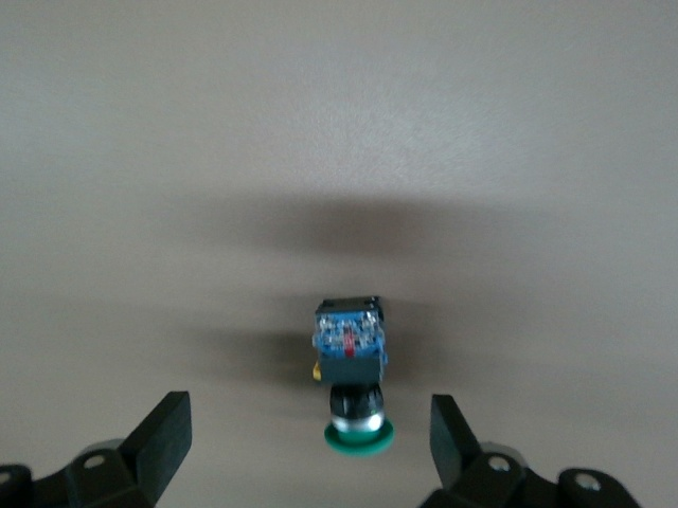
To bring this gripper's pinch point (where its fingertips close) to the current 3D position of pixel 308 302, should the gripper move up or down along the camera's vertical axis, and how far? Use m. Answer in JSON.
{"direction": "up", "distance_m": 0.032}

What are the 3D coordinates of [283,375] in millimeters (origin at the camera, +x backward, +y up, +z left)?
(-254, -74, 36)

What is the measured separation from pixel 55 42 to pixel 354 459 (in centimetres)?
30.5

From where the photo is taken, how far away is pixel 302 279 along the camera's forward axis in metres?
0.241

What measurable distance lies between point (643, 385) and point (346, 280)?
0.592 feet

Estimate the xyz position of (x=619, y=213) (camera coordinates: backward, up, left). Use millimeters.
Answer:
(-217, 23, -148)

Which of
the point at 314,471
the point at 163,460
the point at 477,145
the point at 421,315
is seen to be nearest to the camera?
the point at 163,460

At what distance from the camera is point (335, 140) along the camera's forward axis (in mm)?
225

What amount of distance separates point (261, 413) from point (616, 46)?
285 millimetres

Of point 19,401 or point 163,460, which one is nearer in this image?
point 163,460

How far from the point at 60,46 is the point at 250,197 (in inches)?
5.39

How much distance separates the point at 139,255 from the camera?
0.817ft

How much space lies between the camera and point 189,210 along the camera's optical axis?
24.1cm

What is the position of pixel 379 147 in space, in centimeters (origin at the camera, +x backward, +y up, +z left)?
(-22.3, 5.9, -2.1)

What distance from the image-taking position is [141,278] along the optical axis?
252 millimetres

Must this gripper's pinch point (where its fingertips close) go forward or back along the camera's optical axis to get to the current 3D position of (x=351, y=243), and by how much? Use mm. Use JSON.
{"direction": "forward", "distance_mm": 71}

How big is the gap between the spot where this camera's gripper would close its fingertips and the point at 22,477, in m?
0.093

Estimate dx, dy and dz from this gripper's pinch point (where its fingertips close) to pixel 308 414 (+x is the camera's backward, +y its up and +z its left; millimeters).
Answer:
(-94, -40, 10)

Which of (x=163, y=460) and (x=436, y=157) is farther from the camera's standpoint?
(x=436, y=157)

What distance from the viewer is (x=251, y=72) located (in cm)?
22.3

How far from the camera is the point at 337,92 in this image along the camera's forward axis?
0.220 metres

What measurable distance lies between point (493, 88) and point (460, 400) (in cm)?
17.8

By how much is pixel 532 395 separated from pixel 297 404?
142 millimetres

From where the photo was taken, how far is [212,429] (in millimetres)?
267

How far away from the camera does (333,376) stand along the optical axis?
212 mm

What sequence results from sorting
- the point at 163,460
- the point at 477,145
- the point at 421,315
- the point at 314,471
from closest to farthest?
1. the point at 163,460
2. the point at 477,145
3. the point at 421,315
4. the point at 314,471

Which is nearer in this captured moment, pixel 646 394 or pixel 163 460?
pixel 163 460
